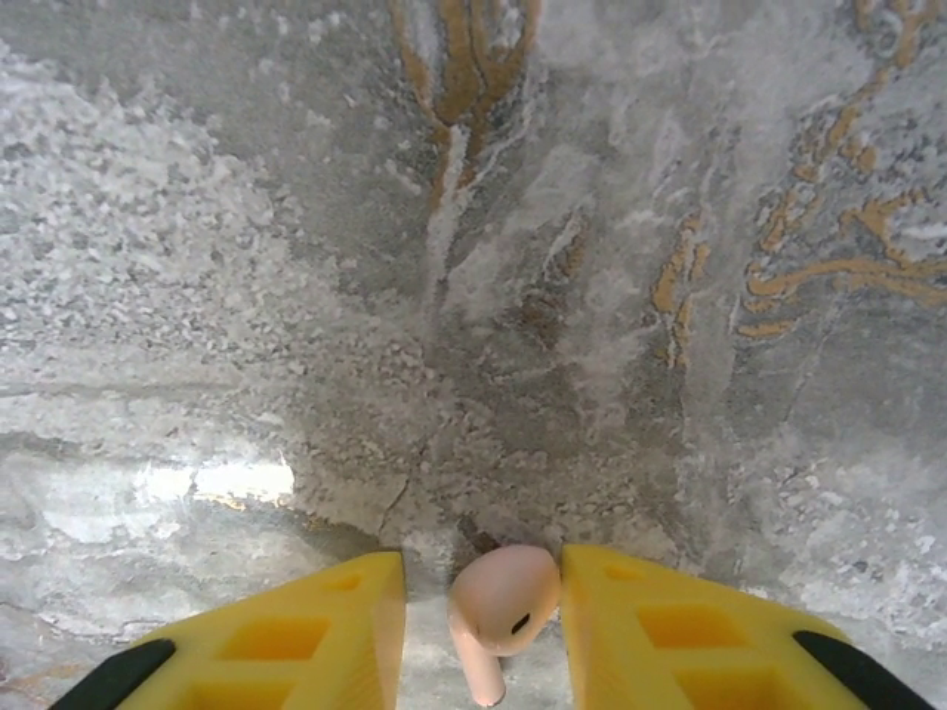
Width-wise, the pink earbud comes in at 1.5 centimetres.
Relative to the camera, the pink earbud sits at a depth of 8.6 centimetres.
